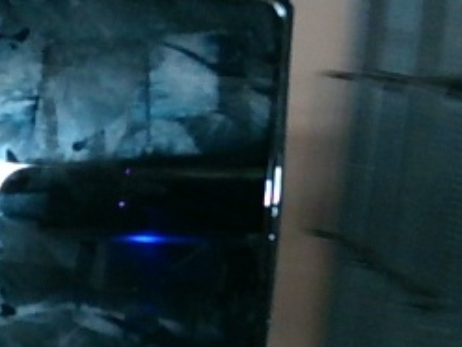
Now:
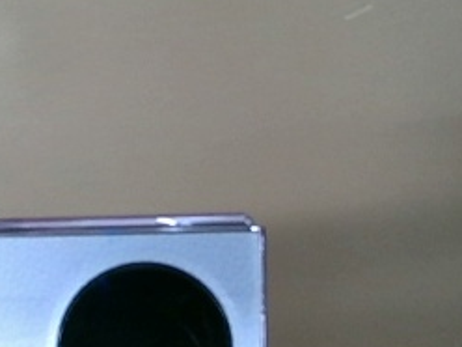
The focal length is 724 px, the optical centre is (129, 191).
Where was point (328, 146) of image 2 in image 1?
hidden
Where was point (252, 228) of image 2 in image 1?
moved
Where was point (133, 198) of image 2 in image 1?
out of view
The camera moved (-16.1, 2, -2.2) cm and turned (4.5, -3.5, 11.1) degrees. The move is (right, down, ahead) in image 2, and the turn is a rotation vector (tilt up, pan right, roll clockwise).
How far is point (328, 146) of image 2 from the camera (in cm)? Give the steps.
Same point in image 1: hidden, so can't triangulate
Estimated depth ≈ 40.8 cm
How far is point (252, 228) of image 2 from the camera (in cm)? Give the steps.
Same point in image 1: it moved, so can't triangulate
Estimated depth ≈ 13.0 cm
